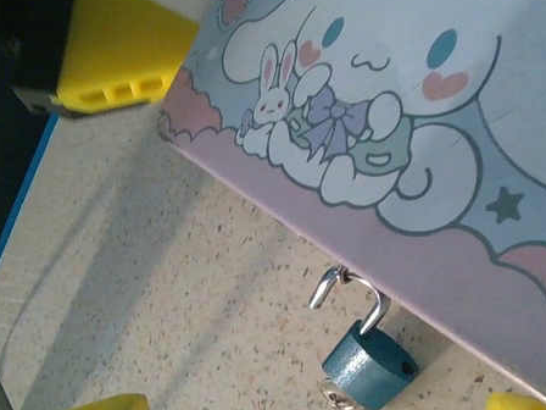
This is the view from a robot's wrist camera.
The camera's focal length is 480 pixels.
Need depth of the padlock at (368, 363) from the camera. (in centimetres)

14.1 cm

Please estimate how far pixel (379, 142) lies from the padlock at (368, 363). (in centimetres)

7.6 cm

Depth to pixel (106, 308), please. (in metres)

0.325 m

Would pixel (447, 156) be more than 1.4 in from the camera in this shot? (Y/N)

Y

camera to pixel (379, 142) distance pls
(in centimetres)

9.7 cm

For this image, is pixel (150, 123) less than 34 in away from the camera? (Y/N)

Y

